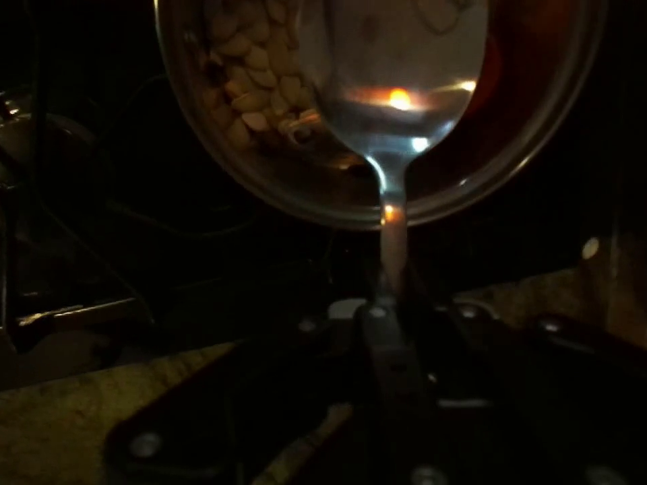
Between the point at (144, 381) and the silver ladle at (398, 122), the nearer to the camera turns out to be the silver ladle at (398, 122).
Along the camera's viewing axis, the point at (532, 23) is twenty-three centimetres out.
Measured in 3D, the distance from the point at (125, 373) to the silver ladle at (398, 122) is thirty-six centimetres.
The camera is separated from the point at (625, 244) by forty-five centimetres.
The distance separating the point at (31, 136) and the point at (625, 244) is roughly forty-seven centimetres.
